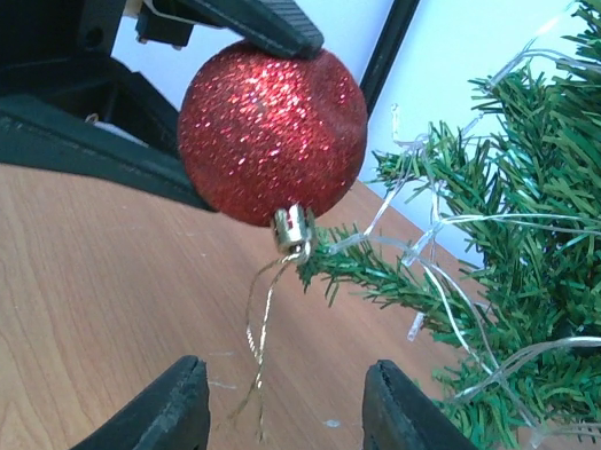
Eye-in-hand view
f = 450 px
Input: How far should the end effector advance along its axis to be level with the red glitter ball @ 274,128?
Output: about 2.8 centimetres
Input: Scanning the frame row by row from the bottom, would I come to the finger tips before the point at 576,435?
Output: no
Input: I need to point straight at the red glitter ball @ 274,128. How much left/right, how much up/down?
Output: 0.4 centimetres left, then 4.6 centimetres up
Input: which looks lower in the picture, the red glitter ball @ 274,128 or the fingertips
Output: the fingertips
